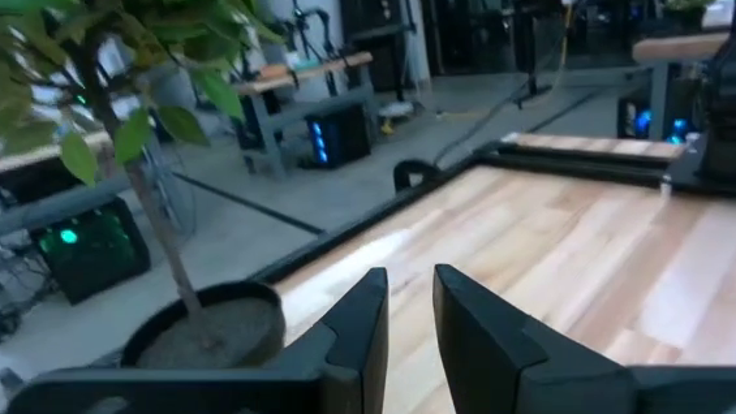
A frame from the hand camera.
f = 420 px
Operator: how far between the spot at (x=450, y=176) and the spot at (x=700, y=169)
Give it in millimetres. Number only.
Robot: 354
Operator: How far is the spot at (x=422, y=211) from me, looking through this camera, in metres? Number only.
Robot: 0.663
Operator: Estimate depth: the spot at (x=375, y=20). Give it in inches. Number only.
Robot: 175.7
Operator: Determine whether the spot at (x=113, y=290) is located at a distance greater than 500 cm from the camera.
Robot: No.
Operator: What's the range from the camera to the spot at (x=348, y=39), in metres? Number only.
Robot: 4.269
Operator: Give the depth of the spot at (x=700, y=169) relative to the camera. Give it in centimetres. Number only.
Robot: 54.4
